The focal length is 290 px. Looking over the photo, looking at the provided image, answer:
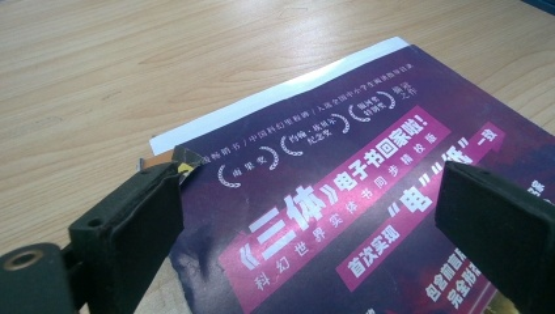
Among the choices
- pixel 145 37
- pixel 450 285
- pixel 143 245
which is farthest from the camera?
pixel 145 37

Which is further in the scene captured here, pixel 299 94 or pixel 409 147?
pixel 299 94

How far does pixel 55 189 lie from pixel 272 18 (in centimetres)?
21.2

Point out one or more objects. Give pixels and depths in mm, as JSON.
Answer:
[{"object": "cover", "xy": [365, 131], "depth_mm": 149}]

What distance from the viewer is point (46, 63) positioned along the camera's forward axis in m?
0.232

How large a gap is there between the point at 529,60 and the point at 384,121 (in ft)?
0.505

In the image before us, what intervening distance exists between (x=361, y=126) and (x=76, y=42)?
25.6cm

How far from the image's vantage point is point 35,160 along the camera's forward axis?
0.580 ft

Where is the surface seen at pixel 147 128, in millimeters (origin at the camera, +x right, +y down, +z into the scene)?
(-86, -19, 187)

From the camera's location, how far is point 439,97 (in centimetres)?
16.2

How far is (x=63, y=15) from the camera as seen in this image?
27.6cm

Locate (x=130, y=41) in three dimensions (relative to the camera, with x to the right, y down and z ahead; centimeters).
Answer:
(-12.8, -10.1, 24.5)

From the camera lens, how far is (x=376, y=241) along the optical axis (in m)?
0.117

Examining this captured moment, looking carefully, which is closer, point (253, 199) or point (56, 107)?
point (253, 199)

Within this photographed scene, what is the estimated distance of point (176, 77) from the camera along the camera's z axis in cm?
21.6

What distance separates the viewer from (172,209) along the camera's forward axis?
8.7 centimetres

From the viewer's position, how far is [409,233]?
0.389 ft

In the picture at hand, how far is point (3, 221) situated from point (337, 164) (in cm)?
18.1
